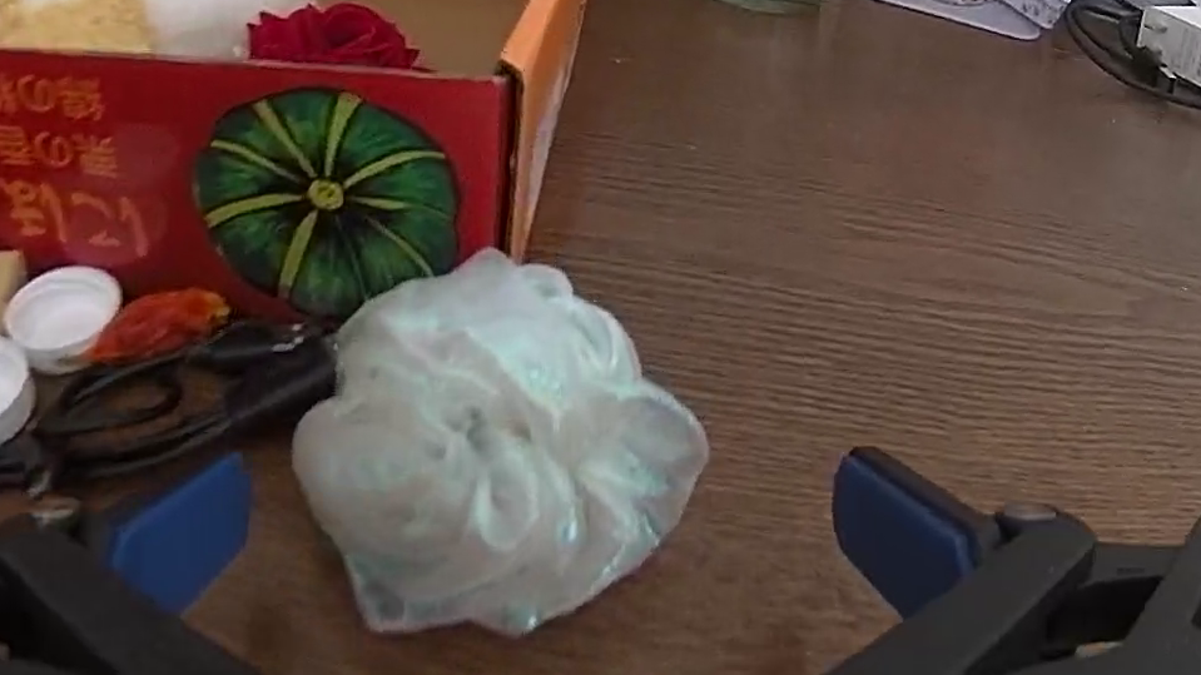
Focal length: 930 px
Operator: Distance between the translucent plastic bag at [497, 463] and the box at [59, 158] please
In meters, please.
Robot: 0.133 m
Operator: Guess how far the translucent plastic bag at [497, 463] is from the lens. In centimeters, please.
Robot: 13.4 cm
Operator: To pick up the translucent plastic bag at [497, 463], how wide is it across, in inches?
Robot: 2.3 in
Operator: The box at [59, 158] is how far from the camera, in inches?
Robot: 7.7 in
